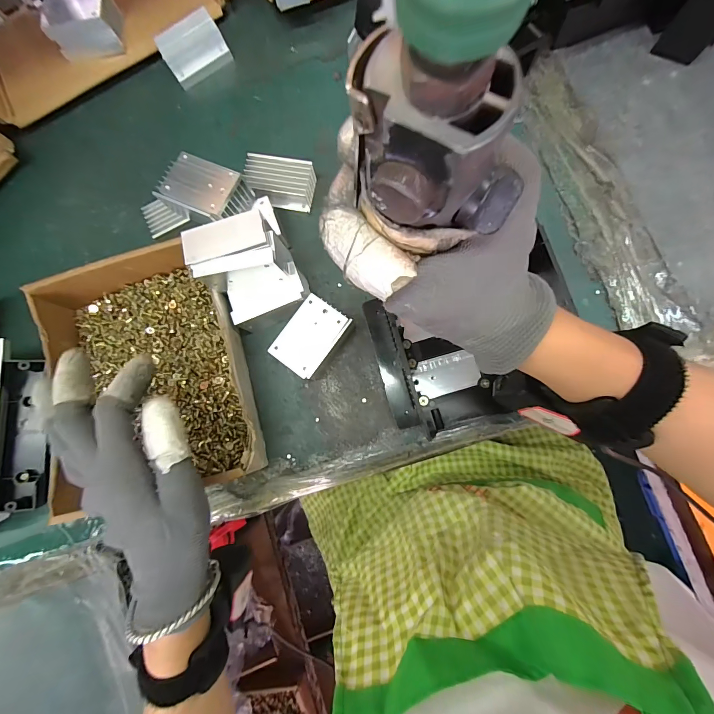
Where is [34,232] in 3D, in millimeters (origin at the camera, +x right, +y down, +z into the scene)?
(-347, -133, 376)

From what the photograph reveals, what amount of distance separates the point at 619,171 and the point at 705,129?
88mm

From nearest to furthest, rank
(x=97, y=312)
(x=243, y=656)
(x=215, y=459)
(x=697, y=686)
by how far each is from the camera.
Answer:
(x=697, y=686)
(x=215, y=459)
(x=97, y=312)
(x=243, y=656)

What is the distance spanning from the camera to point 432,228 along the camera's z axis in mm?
116

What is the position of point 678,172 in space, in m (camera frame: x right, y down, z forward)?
(0.303, -0.175, 0.335)

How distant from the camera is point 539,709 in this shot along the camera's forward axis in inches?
6.39

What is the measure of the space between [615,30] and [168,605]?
629 millimetres

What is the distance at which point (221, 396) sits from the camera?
0.323 m

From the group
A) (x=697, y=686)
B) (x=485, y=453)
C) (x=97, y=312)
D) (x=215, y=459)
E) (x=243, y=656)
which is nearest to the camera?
(x=697, y=686)

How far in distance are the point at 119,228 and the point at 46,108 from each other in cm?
16.5

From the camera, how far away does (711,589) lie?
2.102ft

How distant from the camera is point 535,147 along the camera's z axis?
350 mm

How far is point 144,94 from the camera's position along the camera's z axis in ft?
1.309

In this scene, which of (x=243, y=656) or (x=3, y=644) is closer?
(x=3, y=644)

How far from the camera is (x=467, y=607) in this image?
8.36 inches

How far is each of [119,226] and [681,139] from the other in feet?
1.885

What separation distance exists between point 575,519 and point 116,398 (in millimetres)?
388

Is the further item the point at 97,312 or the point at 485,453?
the point at 485,453

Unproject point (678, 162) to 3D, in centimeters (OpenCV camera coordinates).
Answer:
(30.4, -18.4, 33.6)

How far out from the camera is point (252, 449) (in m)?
0.288

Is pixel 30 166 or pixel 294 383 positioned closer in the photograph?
pixel 294 383

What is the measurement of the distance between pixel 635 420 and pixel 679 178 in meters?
0.307

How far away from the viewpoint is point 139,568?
0.216 metres
